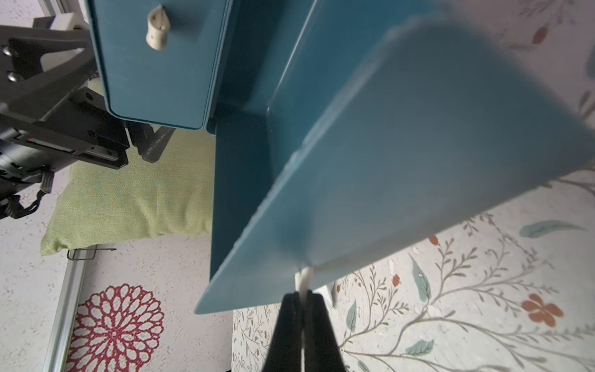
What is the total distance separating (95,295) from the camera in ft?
1.950

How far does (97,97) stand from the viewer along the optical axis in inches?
8.35

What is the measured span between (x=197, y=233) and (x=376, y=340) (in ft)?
1.522

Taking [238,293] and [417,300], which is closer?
[238,293]

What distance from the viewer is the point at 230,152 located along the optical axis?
216 mm

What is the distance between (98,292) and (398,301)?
2.374ft

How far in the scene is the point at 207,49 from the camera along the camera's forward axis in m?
0.164

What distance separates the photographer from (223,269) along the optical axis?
88 mm

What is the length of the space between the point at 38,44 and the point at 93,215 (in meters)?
0.427

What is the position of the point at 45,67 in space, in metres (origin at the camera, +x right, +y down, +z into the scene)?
(-0.175, -0.077, 0.162)

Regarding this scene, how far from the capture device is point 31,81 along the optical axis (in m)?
0.159

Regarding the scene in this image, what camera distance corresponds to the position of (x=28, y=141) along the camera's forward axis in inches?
7.71

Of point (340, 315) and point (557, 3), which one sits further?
point (340, 315)

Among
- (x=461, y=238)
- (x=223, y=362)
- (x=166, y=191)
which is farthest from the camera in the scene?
(x=223, y=362)

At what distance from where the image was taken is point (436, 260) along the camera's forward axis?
169 mm

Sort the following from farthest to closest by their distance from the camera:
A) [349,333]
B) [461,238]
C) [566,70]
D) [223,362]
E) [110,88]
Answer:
[223,362] → [349,333] → [110,88] → [461,238] → [566,70]

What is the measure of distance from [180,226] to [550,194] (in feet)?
1.915

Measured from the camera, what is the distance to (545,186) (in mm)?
120

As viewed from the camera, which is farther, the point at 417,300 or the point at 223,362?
the point at 223,362

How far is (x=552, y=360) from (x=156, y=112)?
0.300 meters

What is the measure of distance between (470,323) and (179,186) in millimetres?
543

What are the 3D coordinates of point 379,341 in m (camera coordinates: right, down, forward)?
(0.073, 0.130, 0.211)

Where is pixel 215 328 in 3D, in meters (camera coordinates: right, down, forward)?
(-0.240, 0.387, 0.700)
